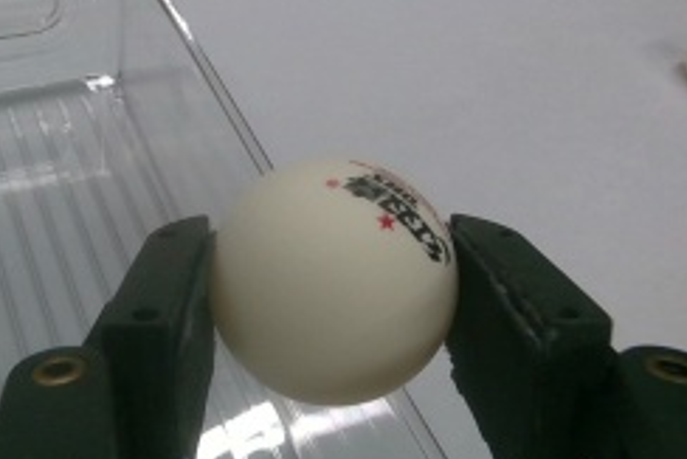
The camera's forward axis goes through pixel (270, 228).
Query: I need the 3D location of the ping-pong ball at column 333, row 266 in the camera's coordinate frame (x right, y down, z forward). What is it in metres?
Result: 0.007, 0.004, 0.073
